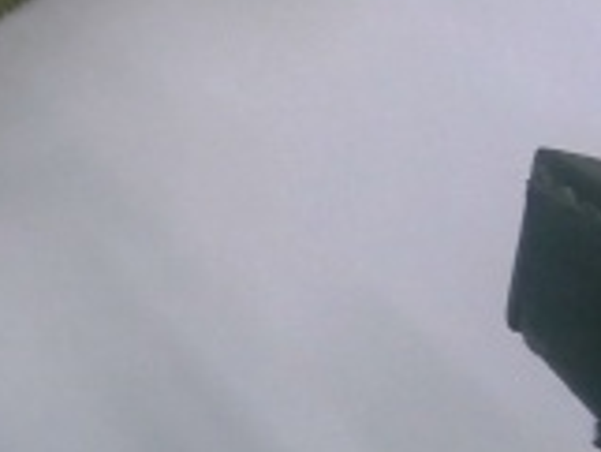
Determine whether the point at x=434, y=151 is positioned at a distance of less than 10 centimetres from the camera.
No.

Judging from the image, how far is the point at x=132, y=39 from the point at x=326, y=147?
~6.8 centimetres.

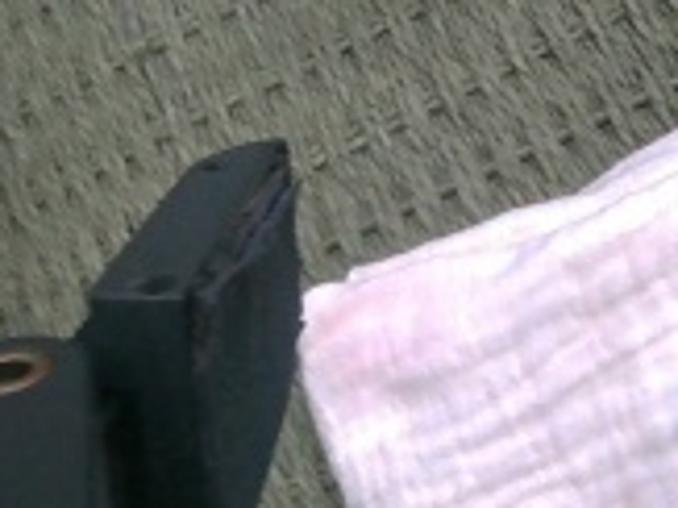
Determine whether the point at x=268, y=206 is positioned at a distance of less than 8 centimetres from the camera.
No.

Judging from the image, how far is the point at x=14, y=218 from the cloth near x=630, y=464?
~16.5 centimetres.

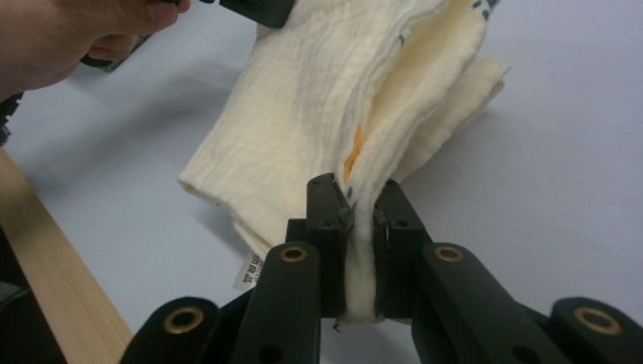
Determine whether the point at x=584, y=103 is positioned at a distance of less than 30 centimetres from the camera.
Yes.

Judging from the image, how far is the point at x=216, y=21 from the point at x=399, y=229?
~32.8 centimetres.

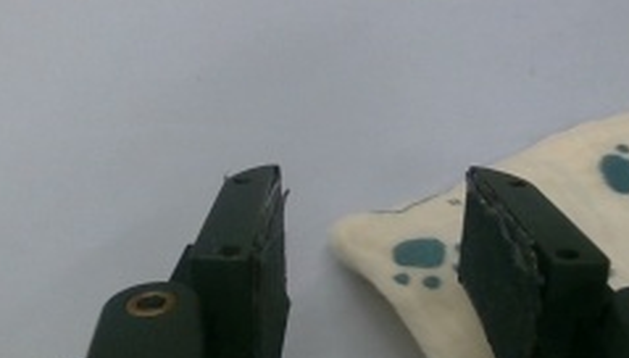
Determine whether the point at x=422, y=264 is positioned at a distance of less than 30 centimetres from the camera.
Yes.

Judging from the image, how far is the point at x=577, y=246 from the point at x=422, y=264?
~5.0 centimetres.

